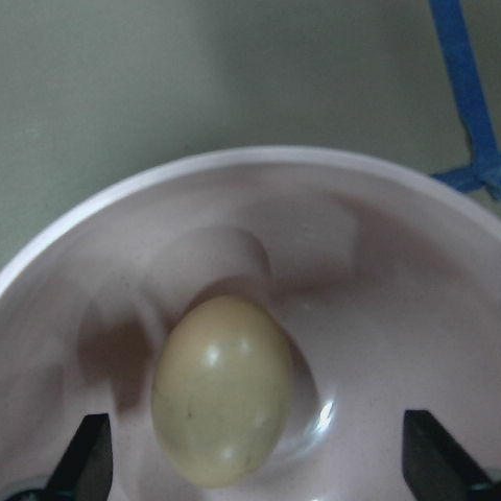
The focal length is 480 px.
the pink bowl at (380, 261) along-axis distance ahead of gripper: 0.007 m.
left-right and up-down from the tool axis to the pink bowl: 0.043 m right; 0.054 m up.
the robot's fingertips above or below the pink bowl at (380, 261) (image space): Below.
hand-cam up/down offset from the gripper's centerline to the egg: 0.020 m up.
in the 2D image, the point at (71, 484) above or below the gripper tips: Below.
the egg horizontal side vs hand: Left.
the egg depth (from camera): 0.139 m.
